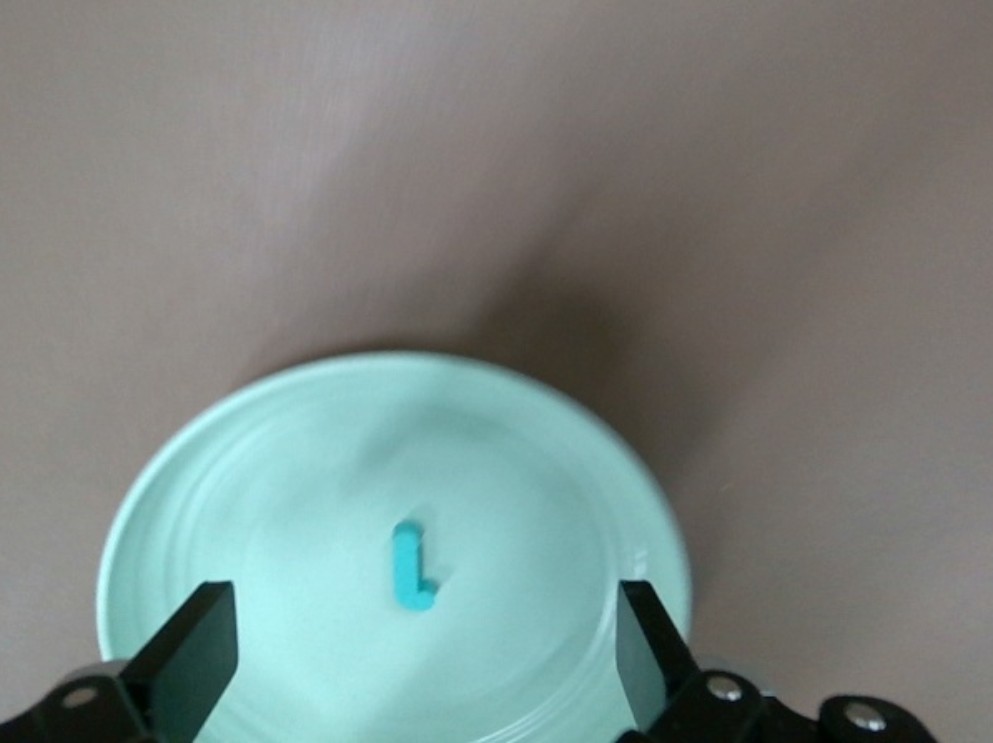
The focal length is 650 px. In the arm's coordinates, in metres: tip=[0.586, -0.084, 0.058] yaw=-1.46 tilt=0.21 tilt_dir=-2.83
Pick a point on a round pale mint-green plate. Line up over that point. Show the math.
Round pale mint-green plate: at (281, 494)
Going straight down, the gripper lands at: (431, 483)
Error right in the image ≈ -0.051 m
Error up in the image ≈ -0.001 m
Image right, in the arm's axes = (cos(yaw), sin(yaw)) = (cos(-1.46), sin(-1.46)) = (0.111, -0.994)
Image up, in the arm's axes = (-sin(yaw), cos(yaw)) = (0.994, 0.111)
Move = error right × image right + error up × image up = -0.051 × (0.111, -0.994) + (-0.001) × (0.994, 0.111) = (-0.007, 0.051) m
Goal = tip + move = (0.586, -0.084) + (-0.007, 0.051) = (0.579, -0.033) m
Distance to move = √((-0.007)² + 0.051²) = 0.051 m
Lined up to begin with (within 0.02 m)? 0.051 ≥ 0.02, so no
